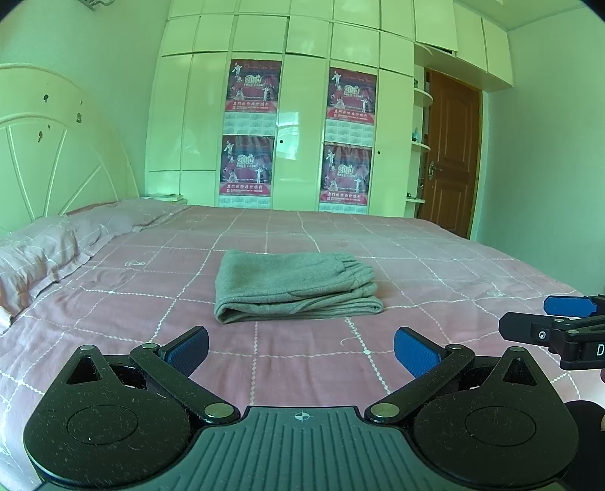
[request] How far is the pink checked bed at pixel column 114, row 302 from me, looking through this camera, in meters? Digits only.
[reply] 0.439
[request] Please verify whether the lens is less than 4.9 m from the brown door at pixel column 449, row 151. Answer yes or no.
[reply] yes
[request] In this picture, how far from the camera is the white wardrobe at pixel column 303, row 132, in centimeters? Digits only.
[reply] 192.9
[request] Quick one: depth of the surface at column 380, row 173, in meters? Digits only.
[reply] 2.095
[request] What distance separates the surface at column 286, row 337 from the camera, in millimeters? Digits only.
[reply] 410
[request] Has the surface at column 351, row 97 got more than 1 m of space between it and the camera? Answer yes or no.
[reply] yes
